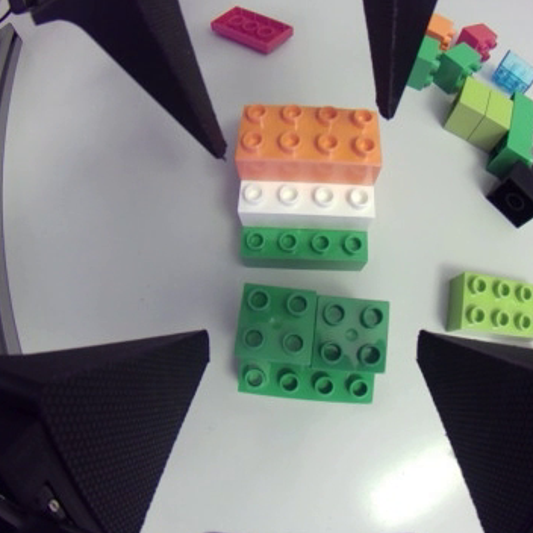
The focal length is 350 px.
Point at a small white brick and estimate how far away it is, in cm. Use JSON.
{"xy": [276, 202], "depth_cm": 15.5}
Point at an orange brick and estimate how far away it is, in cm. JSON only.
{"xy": [303, 144], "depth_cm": 14.2}
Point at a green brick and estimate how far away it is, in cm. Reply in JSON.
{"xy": [501, 306], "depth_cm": 16.7}
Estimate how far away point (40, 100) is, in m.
0.215
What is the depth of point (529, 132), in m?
0.191
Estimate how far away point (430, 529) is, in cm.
14.4
